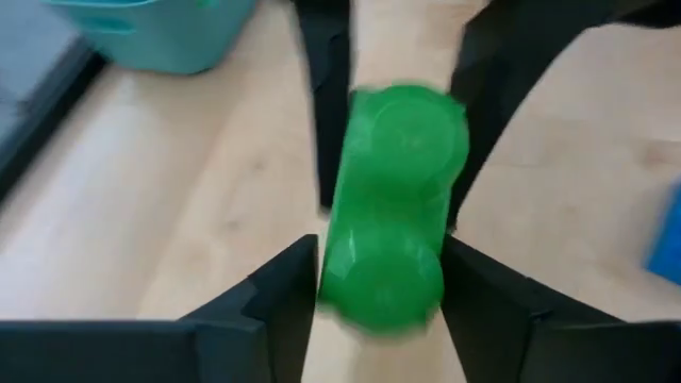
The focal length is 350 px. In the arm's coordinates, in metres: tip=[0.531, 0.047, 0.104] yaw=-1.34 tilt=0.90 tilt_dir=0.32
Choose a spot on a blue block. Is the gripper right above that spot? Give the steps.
Blue block: pixel (663, 265)
Where the gripper would land: (375, 255)
Gap right in the picture ≈ 0.151 m
Gap up in the picture ≈ 0.023 m, ignoring height (the point only appears below the landing spot because of the viewpoint)
Picture right, in the arm's axes = (cos(yaw), sin(yaw)) = (cos(-1.34), sin(-1.34)) = (0.229, -0.973)
Picture up, in the arm's axes = (-sin(yaw), cos(yaw)) = (0.973, 0.229)
Move = gap right × picture right + gap up × picture up = 0.151 × (0.229, -0.973) + 0.023 × (0.973, 0.229) = (0.057, -0.142) m
Target = tip + move = (0.531, 0.047) + (0.057, -0.142) = (0.588, -0.095) m
Distance to move = √(0.057² + (-0.142)²) = 0.153 m
Lined up (within 0.02 m)? 0.153 ≥ 0.02, so no
